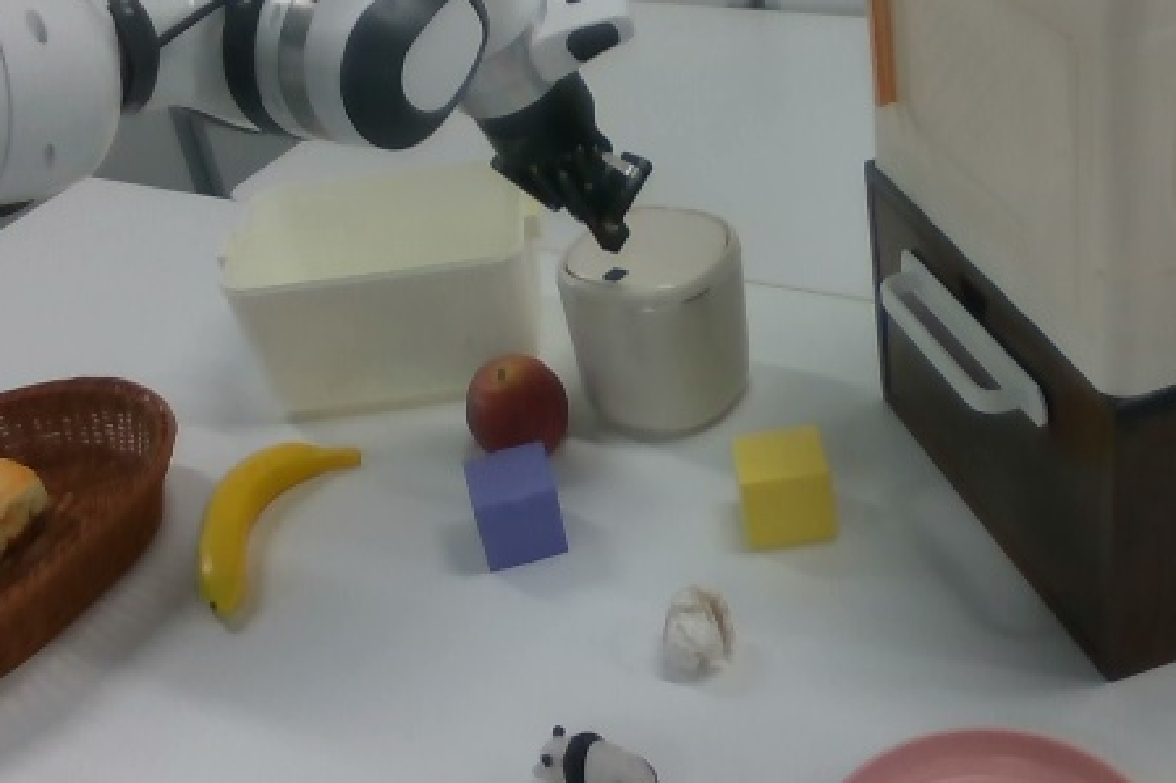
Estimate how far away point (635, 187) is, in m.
1.051
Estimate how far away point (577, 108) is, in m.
1.019
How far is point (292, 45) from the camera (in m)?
0.861
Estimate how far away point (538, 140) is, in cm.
101.3
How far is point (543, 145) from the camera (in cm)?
101.7
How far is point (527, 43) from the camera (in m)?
0.955
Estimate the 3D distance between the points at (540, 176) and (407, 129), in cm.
20.4
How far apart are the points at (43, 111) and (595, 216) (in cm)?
48.0
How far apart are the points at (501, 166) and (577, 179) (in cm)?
7.1
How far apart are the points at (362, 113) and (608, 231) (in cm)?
29.7
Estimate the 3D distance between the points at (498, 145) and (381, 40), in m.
0.185
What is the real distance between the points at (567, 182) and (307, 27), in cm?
24.8
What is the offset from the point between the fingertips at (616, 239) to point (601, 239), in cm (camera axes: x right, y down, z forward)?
-1.1, 0.1, -1.4
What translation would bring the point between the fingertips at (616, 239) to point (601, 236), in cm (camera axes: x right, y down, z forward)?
-1.0, -0.1, -1.5
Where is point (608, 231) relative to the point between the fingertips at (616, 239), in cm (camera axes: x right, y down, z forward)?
-0.4, -0.4, -2.3
